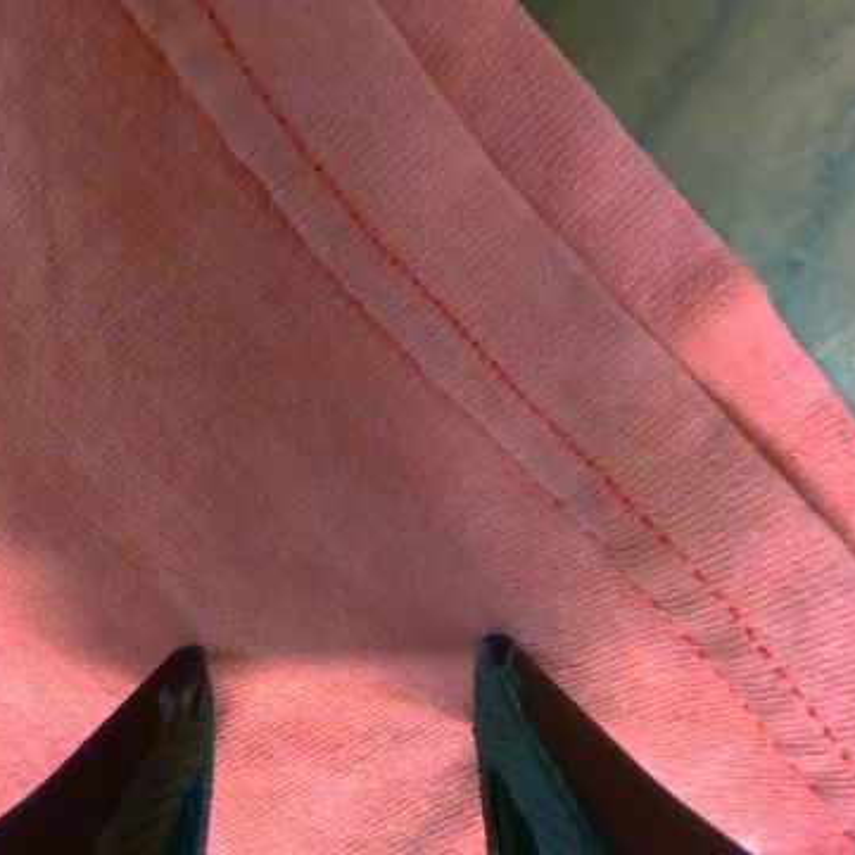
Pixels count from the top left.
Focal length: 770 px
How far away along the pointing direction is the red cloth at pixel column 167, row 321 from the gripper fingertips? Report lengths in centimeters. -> 0.6 cm
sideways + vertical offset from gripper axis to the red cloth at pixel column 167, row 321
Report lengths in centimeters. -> 1.8 cm to the left, 4.7 cm up
